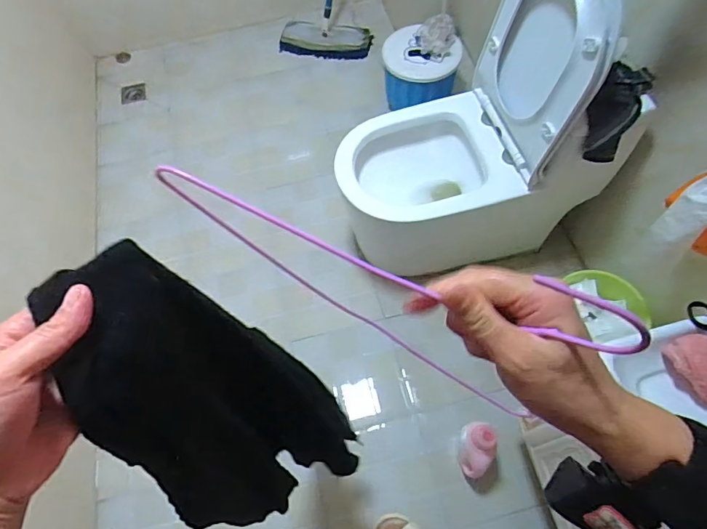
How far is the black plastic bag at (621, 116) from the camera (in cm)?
102.2
